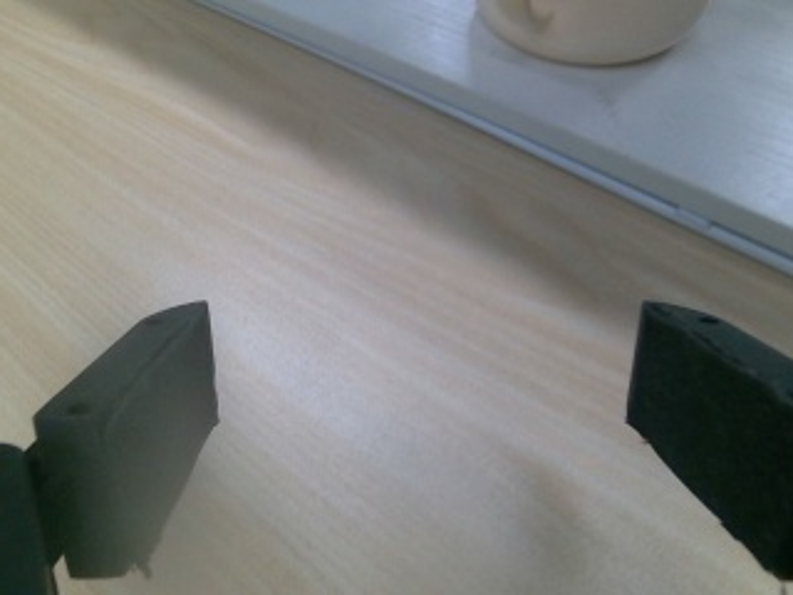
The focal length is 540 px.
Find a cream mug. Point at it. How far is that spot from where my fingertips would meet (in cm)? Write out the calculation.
Where the fingertips would meet: at (415, 338), depth ~ 11.2 cm
Cream mug: at (581, 30), depth ~ 17.5 cm
Forward = object depth - fingertip depth = 17.5 - 11.2 = 6.3 cm
Right of the fingertips ~ 6.0 cm
Down from the fingertips ~ -9.6 cm
Total distance = sqrt(forward**2 + right**2 + down**2) = sqrt(6.3**2 + 6.0**2 + (-9.6)**2) = 13.0 cm
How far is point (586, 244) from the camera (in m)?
0.166
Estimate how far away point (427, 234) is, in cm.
17.1
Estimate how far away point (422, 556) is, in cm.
11.9
